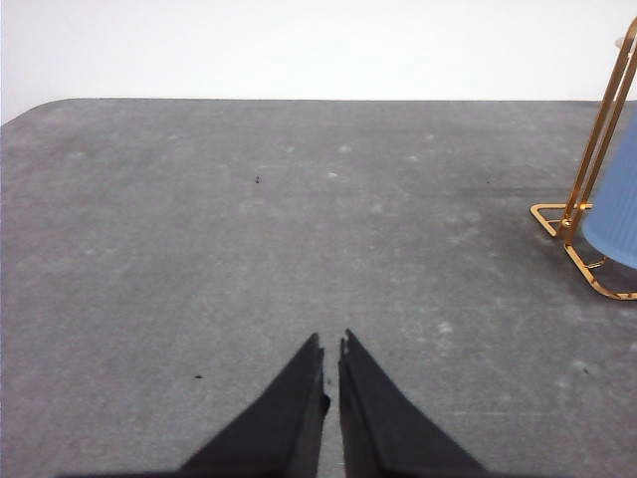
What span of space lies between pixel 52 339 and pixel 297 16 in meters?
0.54

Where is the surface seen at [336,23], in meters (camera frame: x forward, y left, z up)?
(0.648, -0.008, 0.306)

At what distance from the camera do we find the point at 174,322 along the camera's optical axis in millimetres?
294

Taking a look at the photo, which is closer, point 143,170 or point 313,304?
point 313,304

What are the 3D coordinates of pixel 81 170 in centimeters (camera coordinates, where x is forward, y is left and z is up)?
(48.6, 26.7, 7.2)

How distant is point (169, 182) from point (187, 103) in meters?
0.28

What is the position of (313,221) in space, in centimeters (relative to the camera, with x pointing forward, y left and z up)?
(40.2, 1.6, 1.5)

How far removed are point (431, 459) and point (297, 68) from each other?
677 mm

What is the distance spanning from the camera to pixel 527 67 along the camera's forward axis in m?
0.68

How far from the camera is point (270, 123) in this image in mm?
618

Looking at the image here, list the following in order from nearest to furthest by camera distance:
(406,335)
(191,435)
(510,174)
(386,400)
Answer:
1. (386,400)
2. (191,435)
3. (406,335)
4. (510,174)

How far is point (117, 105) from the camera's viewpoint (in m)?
0.68

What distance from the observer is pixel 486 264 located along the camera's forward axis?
1.146 ft

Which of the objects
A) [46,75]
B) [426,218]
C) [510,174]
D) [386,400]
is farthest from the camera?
[46,75]

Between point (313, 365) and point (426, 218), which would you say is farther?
point (426, 218)

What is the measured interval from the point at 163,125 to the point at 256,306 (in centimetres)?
39.7

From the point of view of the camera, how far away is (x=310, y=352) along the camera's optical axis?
11.3 centimetres

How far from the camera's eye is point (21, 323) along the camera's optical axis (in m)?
0.29

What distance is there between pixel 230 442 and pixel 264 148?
0.49 m

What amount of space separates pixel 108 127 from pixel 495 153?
0.49 metres

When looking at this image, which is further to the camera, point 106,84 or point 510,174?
point 106,84

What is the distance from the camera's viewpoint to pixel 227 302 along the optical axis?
1.018 feet

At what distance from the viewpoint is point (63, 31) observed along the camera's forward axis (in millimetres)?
647
